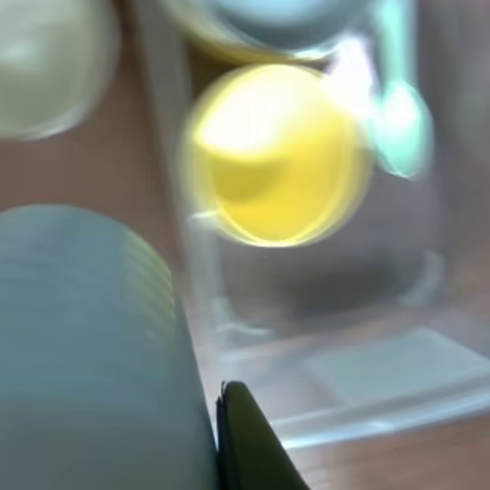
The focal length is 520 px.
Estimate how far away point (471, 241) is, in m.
0.335
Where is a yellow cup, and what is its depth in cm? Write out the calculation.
Location: (277, 154)
Endpoints: (219, 81), (327, 233)
Span in the image = √((327 - 219)² + (233 - 81)²) = 186 px
Physical span ≈ 8.5 cm
Depth = focal length × physical span / span in the image = 520 × 8.5 / 186 = 23.8 cm
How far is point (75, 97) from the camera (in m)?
0.213
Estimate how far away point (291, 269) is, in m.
0.316
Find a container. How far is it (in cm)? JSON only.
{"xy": [400, 326], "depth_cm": 33.0}
